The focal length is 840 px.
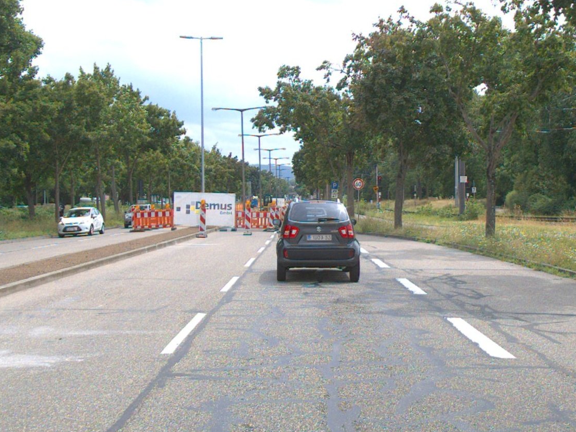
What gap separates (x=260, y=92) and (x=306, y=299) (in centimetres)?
4071

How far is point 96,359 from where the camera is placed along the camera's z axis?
8.33 m

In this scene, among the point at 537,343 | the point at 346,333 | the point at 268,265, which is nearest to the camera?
the point at 537,343

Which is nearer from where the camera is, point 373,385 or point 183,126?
point 373,385

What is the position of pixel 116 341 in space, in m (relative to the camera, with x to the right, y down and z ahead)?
(-1.88, 1.32, 9.37)

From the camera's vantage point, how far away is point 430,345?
9.18 metres

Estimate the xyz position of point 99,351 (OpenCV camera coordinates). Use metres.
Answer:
(-1.92, 1.32, 8.68)

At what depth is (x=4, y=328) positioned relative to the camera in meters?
10.5

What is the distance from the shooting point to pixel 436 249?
2824 cm

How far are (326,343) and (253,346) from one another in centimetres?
83

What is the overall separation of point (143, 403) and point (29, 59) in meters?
37.7

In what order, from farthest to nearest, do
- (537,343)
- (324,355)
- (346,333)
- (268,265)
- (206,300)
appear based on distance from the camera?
(268,265) → (206,300) → (346,333) → (537,343) → (324,355)

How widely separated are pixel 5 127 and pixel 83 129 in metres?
6.51

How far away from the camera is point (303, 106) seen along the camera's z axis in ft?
162

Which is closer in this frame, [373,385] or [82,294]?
[373,385]

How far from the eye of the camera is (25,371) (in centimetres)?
777

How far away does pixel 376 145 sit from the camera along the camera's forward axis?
52.7 metres

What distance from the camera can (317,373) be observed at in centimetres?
771

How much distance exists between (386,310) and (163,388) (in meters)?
5.49

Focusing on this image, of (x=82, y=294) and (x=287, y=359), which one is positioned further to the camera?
(x=82, y=294)

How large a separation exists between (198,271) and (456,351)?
11.0 m

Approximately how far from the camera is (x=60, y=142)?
5114 centimetres

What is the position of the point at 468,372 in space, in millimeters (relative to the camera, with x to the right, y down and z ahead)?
(1677, 1389, 7697)
